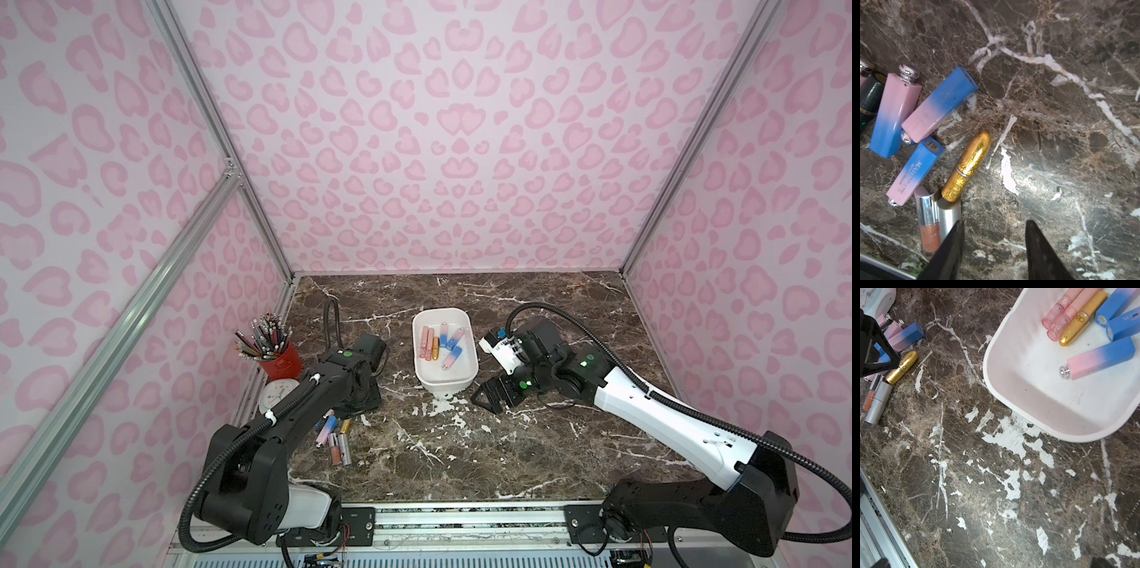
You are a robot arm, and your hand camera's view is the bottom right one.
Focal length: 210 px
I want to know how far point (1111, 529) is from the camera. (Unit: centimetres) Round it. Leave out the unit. 23
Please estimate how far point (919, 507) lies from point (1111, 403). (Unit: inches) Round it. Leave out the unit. 12
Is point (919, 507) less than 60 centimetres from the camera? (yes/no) Yes
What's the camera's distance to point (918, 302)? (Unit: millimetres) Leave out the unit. 408
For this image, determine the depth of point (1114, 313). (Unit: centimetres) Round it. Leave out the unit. 26
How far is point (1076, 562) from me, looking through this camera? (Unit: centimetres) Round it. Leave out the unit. 23
